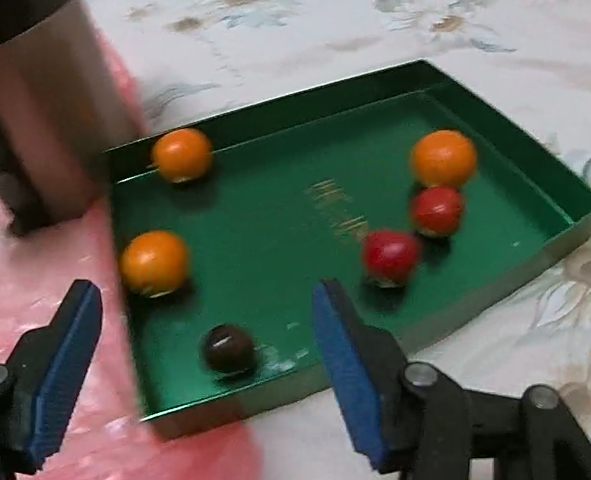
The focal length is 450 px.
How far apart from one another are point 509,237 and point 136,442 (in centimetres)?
25.0

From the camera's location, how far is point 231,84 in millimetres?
404

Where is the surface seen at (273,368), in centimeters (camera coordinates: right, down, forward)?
(-1.0, 6.7, 22.5)

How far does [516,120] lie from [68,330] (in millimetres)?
378

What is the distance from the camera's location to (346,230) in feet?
0.941

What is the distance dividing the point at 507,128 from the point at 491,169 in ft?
0.115

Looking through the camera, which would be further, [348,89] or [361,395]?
[348,89]

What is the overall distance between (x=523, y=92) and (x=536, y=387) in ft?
1.230

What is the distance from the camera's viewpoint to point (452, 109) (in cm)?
36.6

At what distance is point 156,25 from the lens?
51.0 cm

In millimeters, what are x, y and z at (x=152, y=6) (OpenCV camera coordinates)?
(-201, -339, 558)

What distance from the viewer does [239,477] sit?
6.72 inches

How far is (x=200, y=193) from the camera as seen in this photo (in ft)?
1.041

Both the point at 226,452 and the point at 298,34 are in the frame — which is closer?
the point at 226,452

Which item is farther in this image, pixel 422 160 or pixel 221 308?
pixel 422 160

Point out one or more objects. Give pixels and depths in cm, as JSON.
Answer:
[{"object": "green tray", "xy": [573, 186], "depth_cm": 26.6}, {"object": "dark fruit", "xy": [228, 348], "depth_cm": 20.9}, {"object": "tall metal kettle", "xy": [3, 63], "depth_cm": 21.6}, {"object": "floral quilt", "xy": [544, 13], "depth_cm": 44.4}, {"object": "red fruit", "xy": [436, 209], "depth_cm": 25.6}]

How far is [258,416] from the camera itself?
20.7 centimetres

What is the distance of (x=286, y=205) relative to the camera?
0.304m
